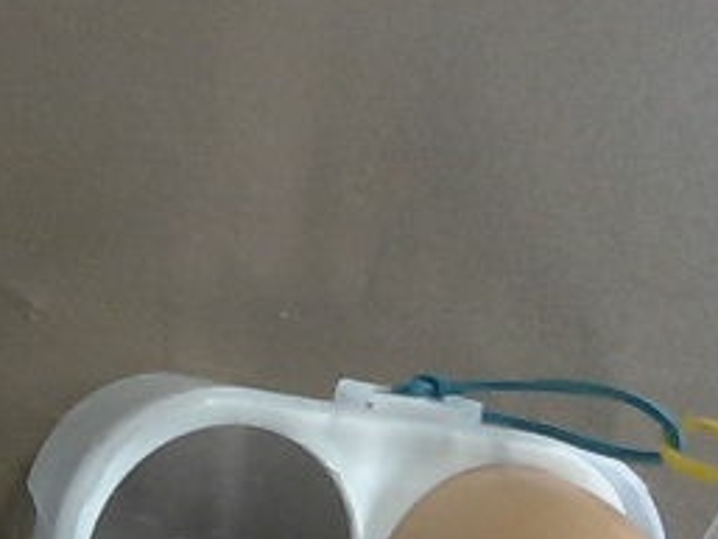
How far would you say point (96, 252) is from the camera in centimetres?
21.4

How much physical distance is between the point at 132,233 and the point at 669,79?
11.4 centimetres

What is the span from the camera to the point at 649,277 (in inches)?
10.31

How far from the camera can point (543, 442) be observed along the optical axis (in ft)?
0.700

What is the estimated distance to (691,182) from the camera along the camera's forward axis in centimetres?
26.6

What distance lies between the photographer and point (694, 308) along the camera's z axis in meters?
0.267

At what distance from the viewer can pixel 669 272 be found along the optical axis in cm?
26.4

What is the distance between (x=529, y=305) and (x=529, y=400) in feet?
0.060

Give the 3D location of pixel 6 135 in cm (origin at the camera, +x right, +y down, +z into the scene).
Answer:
(-5.7, -2.2, 20.7)

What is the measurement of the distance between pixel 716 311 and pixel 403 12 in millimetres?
91

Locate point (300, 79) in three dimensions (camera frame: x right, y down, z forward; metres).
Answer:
(-0.010, -0.033, 0.229)

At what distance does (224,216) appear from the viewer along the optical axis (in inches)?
8.79

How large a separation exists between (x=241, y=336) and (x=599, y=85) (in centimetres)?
8.7

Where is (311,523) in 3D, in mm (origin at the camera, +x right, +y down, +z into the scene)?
(-8, 41, 211)

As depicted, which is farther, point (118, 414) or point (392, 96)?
point (392, 96)

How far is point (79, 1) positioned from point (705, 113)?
12.8 cm

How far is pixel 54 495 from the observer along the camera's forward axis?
0.632 feet

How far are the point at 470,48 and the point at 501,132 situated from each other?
0.017m

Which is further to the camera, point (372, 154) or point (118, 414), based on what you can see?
point (372, 154)

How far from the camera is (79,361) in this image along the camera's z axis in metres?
0.213
